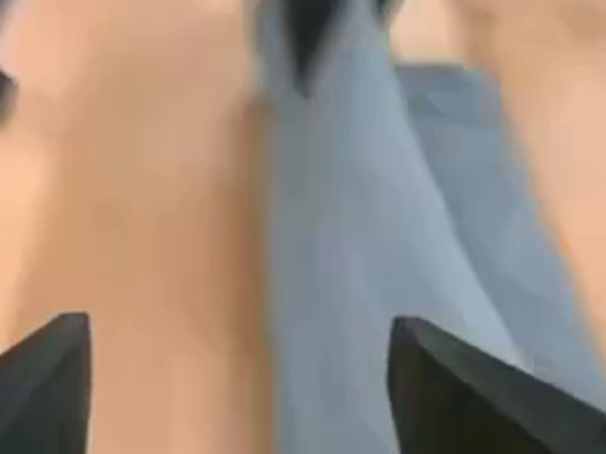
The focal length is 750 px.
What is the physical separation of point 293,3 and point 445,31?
132 millimetres

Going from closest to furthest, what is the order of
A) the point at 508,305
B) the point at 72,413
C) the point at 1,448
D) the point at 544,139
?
1. the point at 1,448
2. the point at 72,413
3. the point at 508,305
4. the point at 544,139

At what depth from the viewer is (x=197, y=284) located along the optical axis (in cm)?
22.9

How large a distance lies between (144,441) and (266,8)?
160 mm

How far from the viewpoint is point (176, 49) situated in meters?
0.311

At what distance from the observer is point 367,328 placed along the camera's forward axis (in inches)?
7.99

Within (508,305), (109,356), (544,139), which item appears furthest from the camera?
(544,139)

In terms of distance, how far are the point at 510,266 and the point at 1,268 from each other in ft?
0.538

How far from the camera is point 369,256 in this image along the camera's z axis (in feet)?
0.702

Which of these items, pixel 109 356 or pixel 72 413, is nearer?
pixel 72 413

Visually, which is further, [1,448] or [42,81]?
[42,81]

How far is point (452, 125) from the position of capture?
11.98 inches

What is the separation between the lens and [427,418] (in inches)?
3.75

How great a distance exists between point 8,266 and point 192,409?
0.072 metres

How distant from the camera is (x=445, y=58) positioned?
34.6cm

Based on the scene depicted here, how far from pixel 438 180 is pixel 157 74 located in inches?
4.55

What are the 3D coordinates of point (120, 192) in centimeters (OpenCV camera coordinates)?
(-6.1, -1.2, 24.7)

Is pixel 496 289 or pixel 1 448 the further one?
pixel 496 289

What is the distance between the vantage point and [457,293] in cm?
21.0

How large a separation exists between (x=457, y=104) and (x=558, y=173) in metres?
0.046

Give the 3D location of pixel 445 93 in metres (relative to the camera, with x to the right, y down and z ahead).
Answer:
(0.056, -0.054, 0.318)

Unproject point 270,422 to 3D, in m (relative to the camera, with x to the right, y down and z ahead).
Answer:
(-0.009, 0.053, 0.204)

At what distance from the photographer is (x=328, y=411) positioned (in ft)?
0.634
